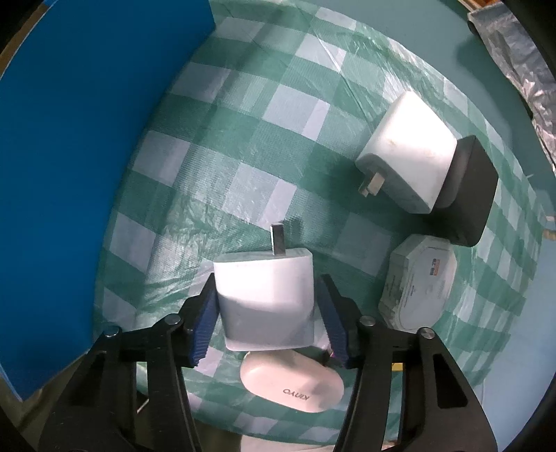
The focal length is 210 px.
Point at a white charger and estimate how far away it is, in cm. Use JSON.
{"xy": [265, 291], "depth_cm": 9.9}
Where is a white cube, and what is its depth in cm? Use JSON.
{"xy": [412, 146], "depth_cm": 9.1}
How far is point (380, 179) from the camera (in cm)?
10.0
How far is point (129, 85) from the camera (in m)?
0.08
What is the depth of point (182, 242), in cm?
12.3
